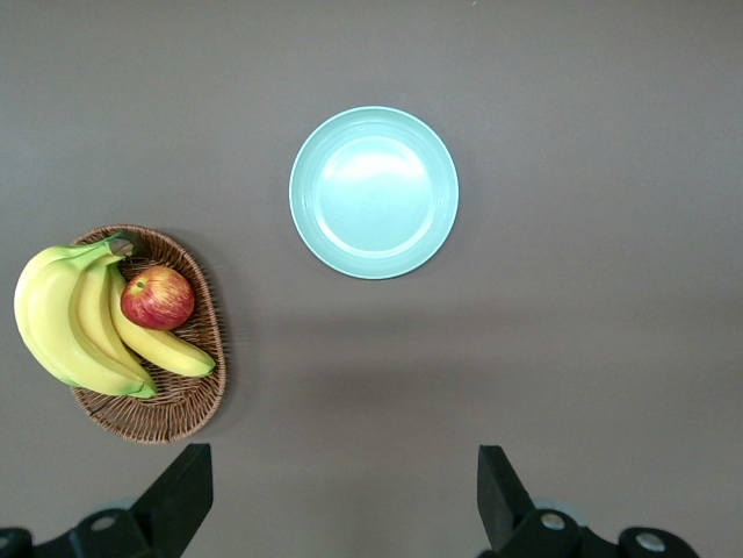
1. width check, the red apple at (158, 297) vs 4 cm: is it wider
Yes
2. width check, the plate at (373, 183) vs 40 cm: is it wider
No
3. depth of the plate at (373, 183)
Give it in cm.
Around 54.0 cm
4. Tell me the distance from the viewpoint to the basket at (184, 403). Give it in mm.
Around 579 mm
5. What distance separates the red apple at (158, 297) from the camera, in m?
Around 0.500 m
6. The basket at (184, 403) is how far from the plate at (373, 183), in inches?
Around 14.6 in
